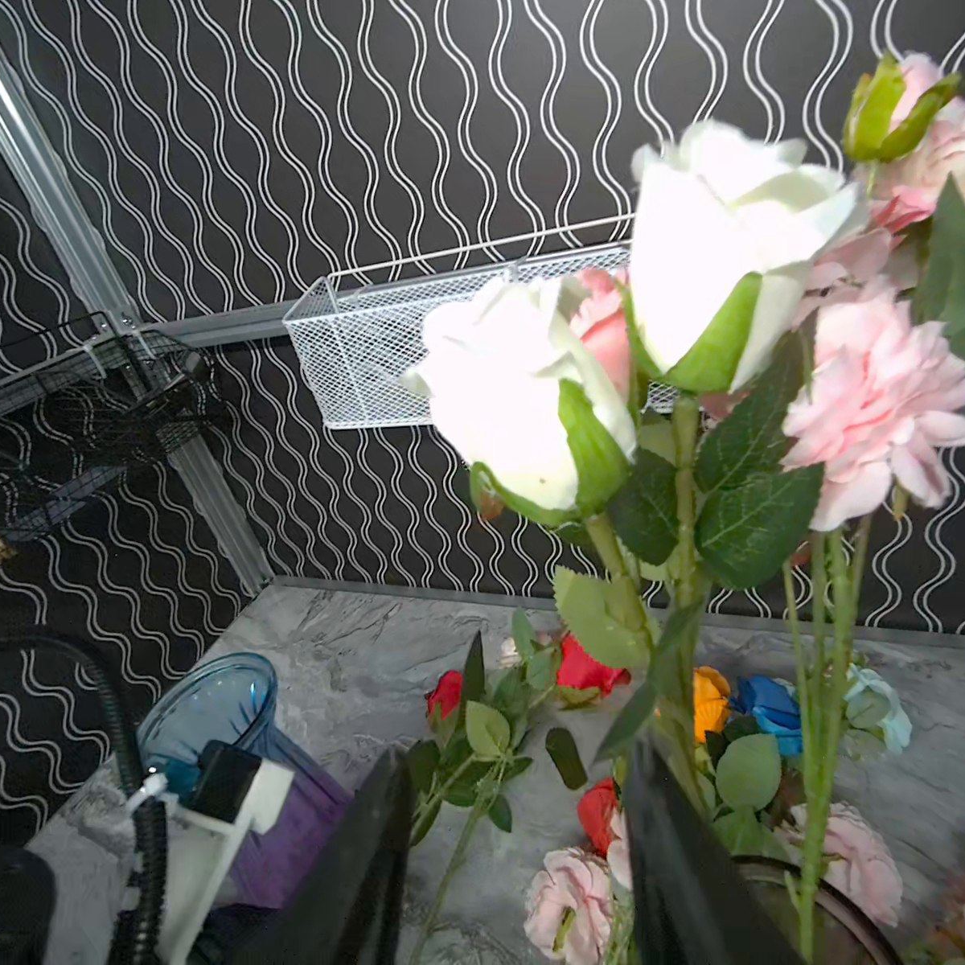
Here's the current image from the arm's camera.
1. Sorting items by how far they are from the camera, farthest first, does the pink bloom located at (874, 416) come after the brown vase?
yes
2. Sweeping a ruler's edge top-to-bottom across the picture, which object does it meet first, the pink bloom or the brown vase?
the pink bloom
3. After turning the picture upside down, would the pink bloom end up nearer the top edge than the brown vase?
no
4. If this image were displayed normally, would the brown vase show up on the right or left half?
right
